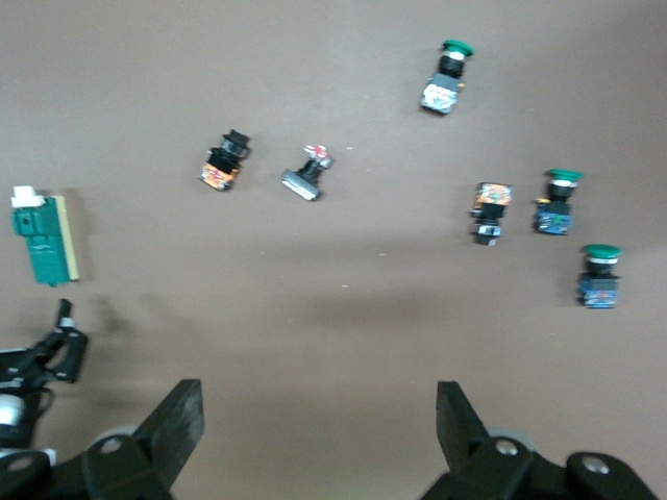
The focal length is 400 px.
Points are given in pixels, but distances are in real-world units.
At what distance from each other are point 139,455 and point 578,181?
21.61 inches

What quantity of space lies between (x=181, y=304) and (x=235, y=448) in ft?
0.789

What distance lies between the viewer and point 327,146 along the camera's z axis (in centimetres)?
51.4

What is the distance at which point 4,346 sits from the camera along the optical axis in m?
0.615

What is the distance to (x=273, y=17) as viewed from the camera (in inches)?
19.23

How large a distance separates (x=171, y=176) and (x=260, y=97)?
159mm

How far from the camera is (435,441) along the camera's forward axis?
0.588 meters

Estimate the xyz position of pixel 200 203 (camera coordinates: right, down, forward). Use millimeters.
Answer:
(-183, -65, 543)

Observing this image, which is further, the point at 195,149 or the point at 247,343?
the point at 247,343

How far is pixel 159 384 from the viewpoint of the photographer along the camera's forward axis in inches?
23.84

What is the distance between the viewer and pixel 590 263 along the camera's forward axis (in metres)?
0.508

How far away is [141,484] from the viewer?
8.6cm

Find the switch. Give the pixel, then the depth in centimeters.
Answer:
(43, 234), 53.1 centimeters

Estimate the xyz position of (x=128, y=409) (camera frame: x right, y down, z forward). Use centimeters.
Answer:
(-32.2, 24.5, 62.0)

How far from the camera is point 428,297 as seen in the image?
0.545m

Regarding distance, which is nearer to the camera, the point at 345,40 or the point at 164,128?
the point at 345,40

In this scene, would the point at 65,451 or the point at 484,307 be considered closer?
the point at 484,307

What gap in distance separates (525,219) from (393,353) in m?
0.251
